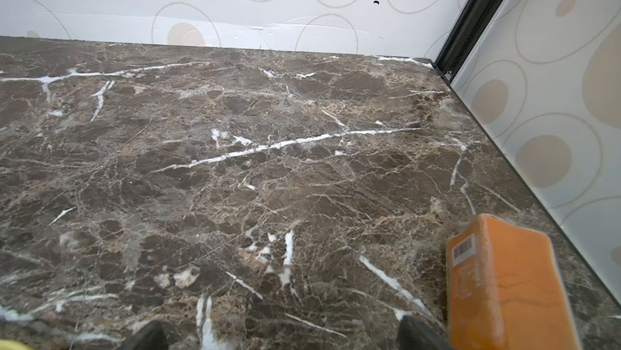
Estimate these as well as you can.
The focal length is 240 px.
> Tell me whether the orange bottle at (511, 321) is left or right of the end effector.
Right
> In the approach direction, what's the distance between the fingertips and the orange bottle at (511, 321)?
0.6 in
